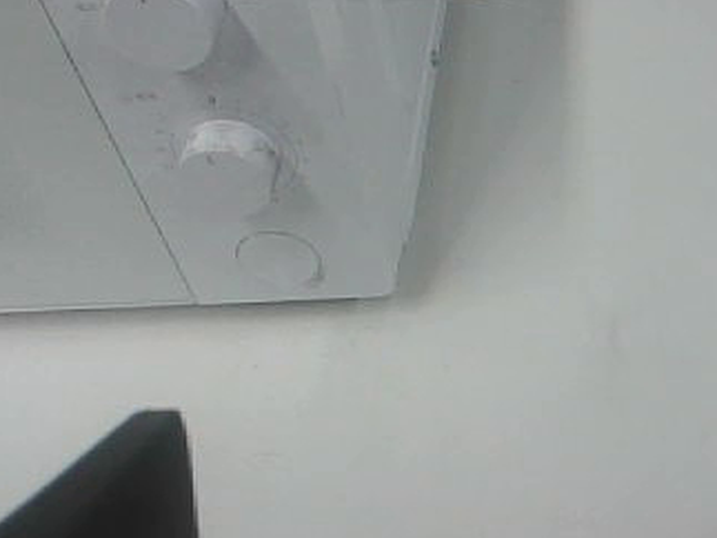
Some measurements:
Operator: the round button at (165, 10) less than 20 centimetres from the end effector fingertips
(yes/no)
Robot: No
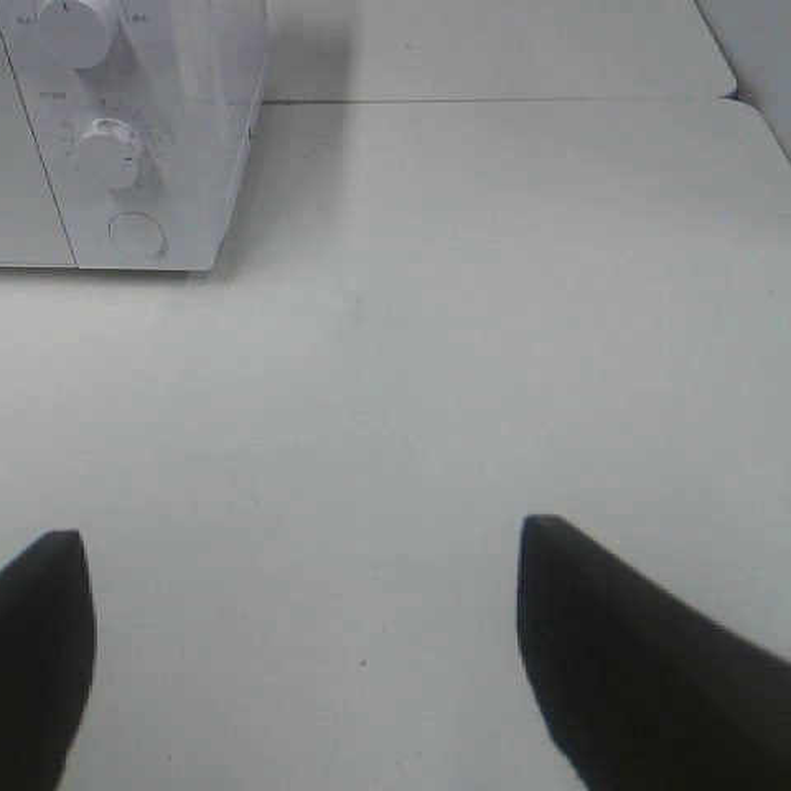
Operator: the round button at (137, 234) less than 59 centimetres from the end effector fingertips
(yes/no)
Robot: Yes
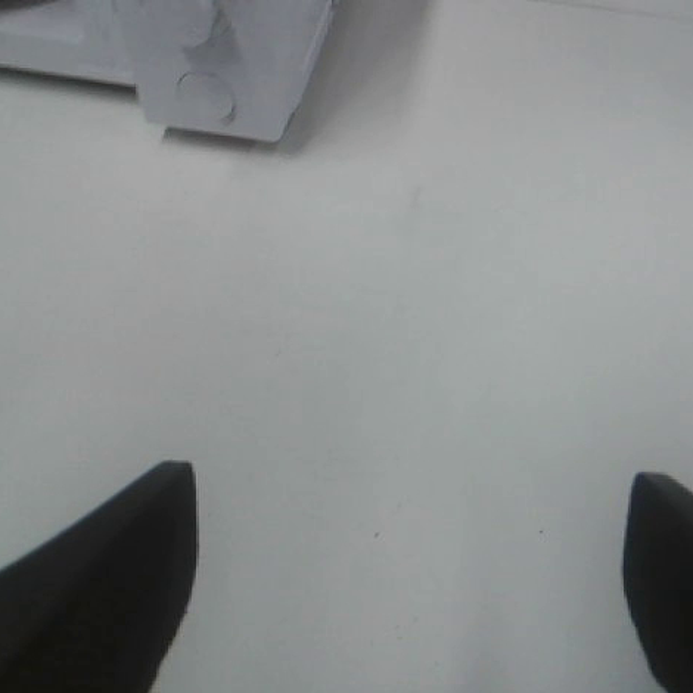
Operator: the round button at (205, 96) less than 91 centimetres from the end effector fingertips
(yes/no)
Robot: Yes
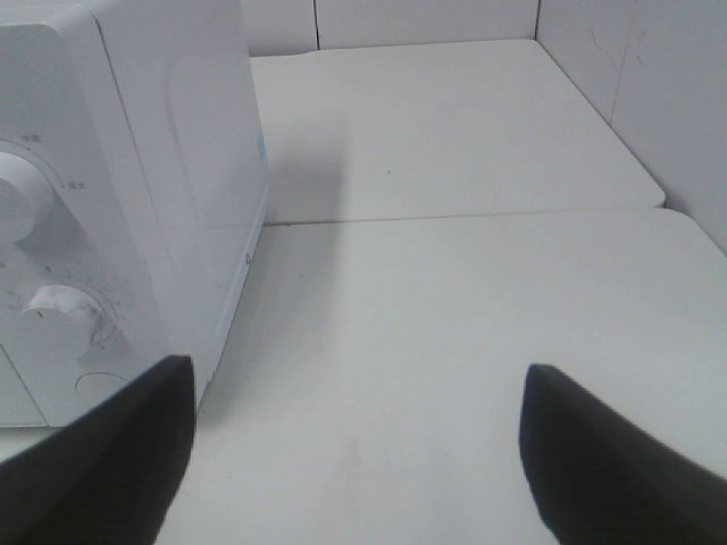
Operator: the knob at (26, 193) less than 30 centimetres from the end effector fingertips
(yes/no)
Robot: Yes
